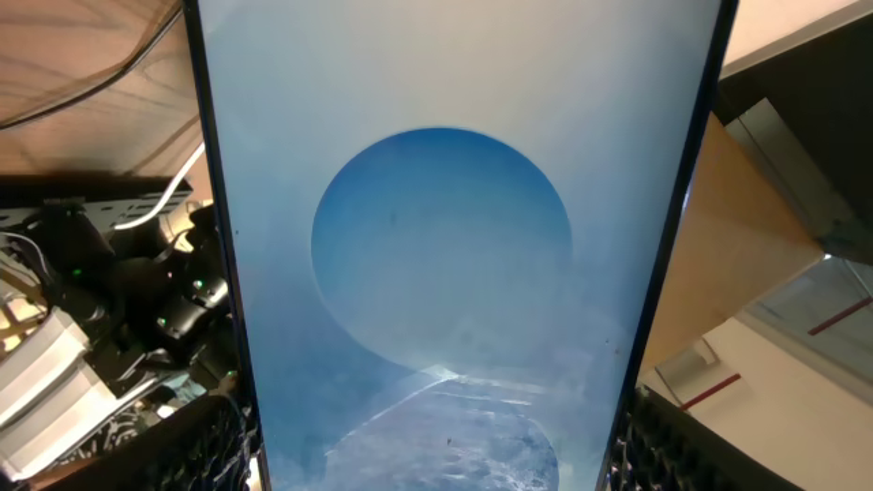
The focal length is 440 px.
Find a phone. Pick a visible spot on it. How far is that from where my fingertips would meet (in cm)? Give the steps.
Where the fingertips would meet: pixel (435, 402), depth: about 9.5 cm
Phone: pixel (453, 138), depth: about 7.3 cm
Forward = object depth - fingertip depth = 7.3 - 9.5 = -2.2 cm
Right of the fingertips: about 0.3 cm
Down from the fingertips: about -5.1 cm
Straight-line distance = sqrt(forward^2 + right^2 + down^2) = sqrt((-2.2)^2 + 0.3^2 + (-5.1)^2) = 5.6 cm
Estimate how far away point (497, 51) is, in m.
0.068
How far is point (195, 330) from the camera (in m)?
0.410
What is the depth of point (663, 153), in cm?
7.4
